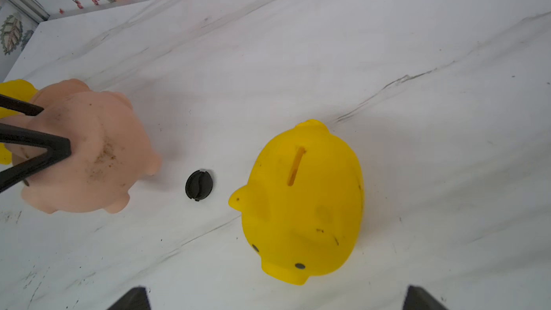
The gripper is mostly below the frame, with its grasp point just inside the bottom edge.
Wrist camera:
If the hand keeps moving straight where it points, how far until the fingertips are level with the smudged pink piggy bank at pixel (x=86, y=182)?
13.2cm
lateral offset of the smudged pink piggy bank at pixel (x=86, y=182) from the gripper fingers?
16.5cm left
